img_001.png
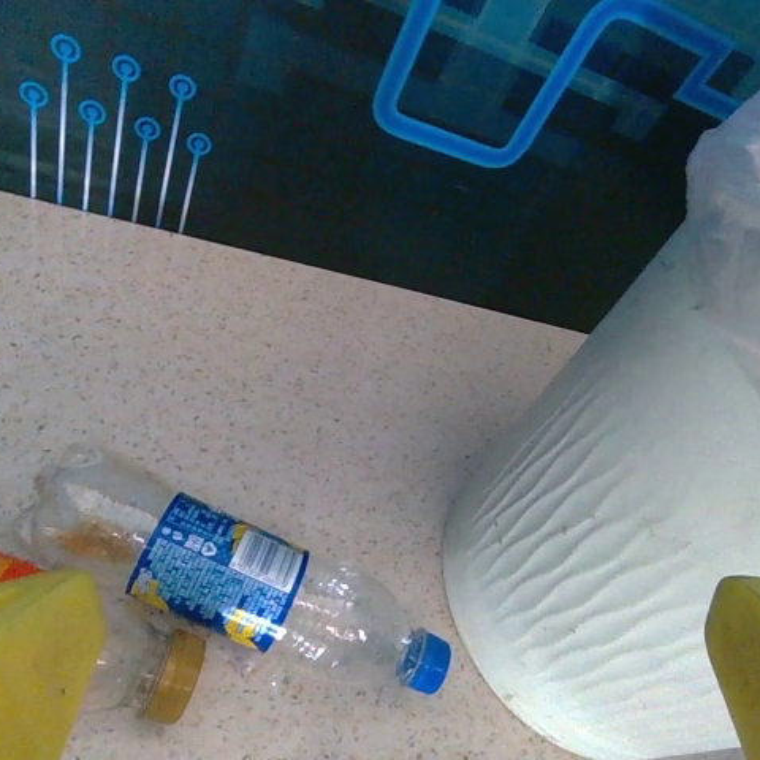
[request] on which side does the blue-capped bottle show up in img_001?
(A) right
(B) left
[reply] B
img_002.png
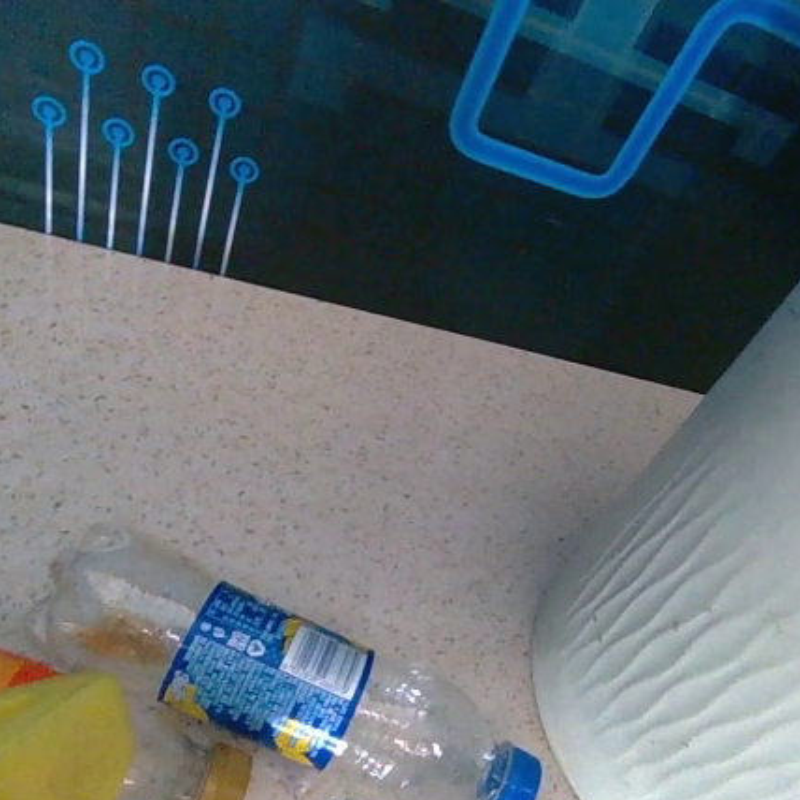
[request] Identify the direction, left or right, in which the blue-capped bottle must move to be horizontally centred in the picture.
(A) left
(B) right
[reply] B
